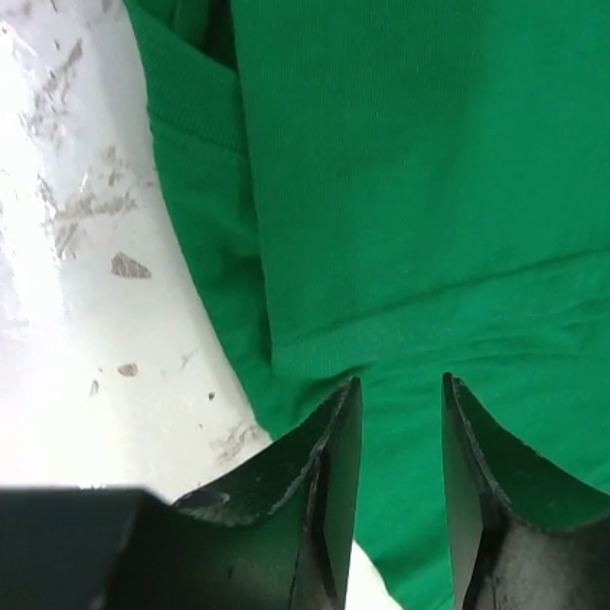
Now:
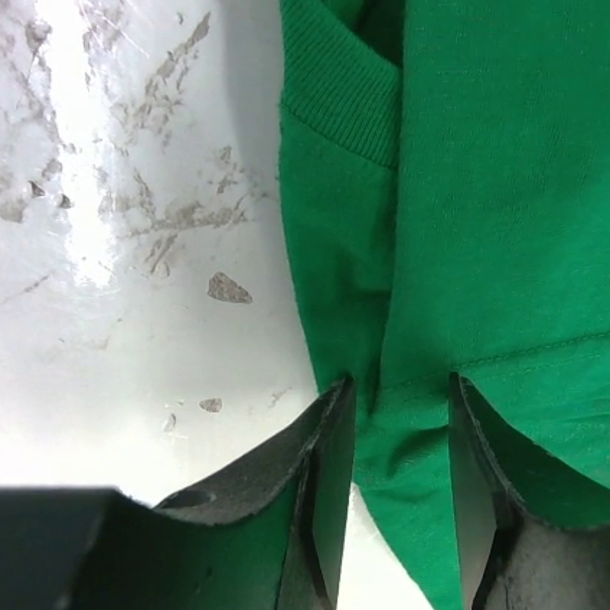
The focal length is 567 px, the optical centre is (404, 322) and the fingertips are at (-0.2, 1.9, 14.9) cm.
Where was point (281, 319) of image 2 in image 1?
[180, 290]
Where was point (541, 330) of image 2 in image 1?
[406, 284]
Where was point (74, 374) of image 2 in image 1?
[2, 349]
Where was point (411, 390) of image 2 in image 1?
[301, 345]
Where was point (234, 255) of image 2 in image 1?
[130, 237]
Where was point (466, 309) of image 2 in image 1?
[334, 268]
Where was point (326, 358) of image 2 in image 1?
[225, 322]
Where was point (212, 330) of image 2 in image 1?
[120, 304]
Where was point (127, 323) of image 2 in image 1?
[44, 302]
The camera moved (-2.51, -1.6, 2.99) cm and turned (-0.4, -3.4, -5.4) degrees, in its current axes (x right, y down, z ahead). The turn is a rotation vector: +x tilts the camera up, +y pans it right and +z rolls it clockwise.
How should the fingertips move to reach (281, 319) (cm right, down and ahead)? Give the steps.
In image 1: (180, 290)
Lens distortion: small
Without the rotation = (180, 290) rotated by (0.4, 3.4, 5.4) degrees = (222, 268)
Disparity in x = 222 - 281 = -59 px
Pixels from centre = 222 - 404 = -182 px
Depth = (focal length * move right - pixels from centre * move ahead) / disparity = (567 * (-2.51) - (-182) * 2.99) / (-59) = (-1423.17 - (-544.18)) / (-59) = -878.99 / (-59) = 14.9 cm
Right of the camera = (x - centre x) * depth / focal length = (281 - 404) * 14.9 / 567 = -3.2 cm
Down from the camera = (y - centre y) * depth / focal length = (319 - 322) * 14.9 / 567 = -0.1 cm
From the fingertips = (right, down, depth) - fingertips = (-3.2, -0.1, 14.9) - (-0.2, 1.9, 14.9) = (-3.0, -2.0, 0.0) cm
Would closing now pinch that exact spot? maybe
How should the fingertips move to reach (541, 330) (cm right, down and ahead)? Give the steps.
In image 1: (406, 284)
Lens distortion: small
Without the rotation = (406, 284) rotated by (0.4, 3.4, 5.4) degrees = (443, 282)
Disparity in x = 443 - 541 = -98 px
Pixels from centre = 443 - 404 = 39 px
Depth = (focal length * move right - pixels from centre * move ahead) / disparity = (567 * (-2.51) - 39 * 2.99) / (-98) = (-1423.17 - 116.61) / (-98) = -1539.78 / (-98) = 15.7 cm
Right of the camera = (x - centre x) * depth / focal length = (541 - 404) * 15.7 / 567 = 3.8 cm
Down from the camera = (y - centre y) * depth / focal length = (330 - 322) * 15.7 / 567 = 0.2 cm
From the fingertips = (right, down, depth) - fingertips = (3.8, 0.2, 15.7) - (-0.2, 1.9, 14.9) = (4.0, -1.7, 0.8) cm
Would closing now pinch that exact spot? no
